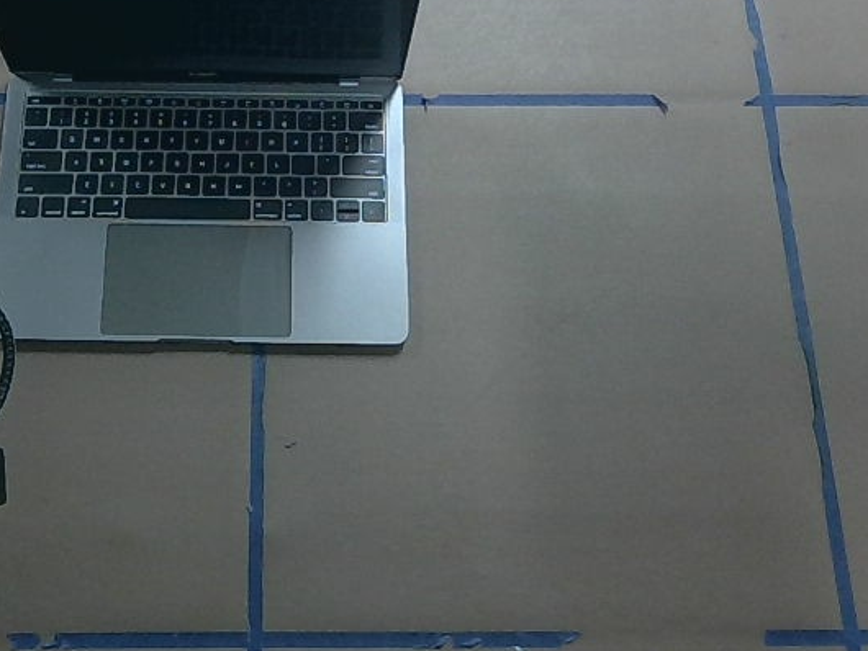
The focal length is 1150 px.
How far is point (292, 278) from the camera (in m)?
0.84
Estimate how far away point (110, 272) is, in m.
0.84
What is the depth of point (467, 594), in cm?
76.7
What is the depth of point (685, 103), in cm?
89.9
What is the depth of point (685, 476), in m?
0.79
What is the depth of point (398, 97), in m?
0.89
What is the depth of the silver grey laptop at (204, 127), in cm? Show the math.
Real span ~ 31.3 cm
Endpoints: (2, 127), (406, 127)
Apparent span = 406 - 2 = 404 px
Depth = focal length * real span / apparent span = 1150 * 31.3 / 404 = 89.1 cm
